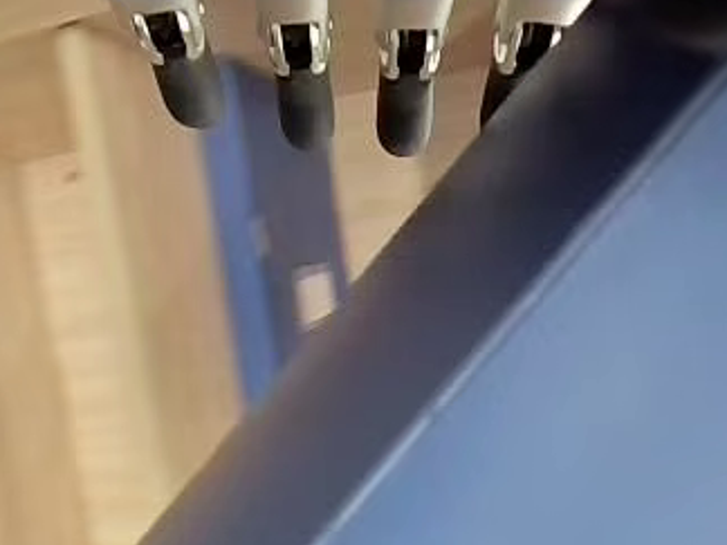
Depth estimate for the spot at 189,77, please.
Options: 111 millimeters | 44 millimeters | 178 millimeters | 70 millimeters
178 millimeters

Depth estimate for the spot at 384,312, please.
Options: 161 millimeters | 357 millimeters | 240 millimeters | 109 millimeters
109 millimeters

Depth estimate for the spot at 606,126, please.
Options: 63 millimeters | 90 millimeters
90 millimeters

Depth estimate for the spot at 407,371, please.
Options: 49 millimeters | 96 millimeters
96 millimeters

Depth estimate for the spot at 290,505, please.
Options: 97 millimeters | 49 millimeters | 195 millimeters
97 millimeters

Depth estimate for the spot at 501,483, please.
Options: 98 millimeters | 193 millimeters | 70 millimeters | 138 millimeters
98 millimeters

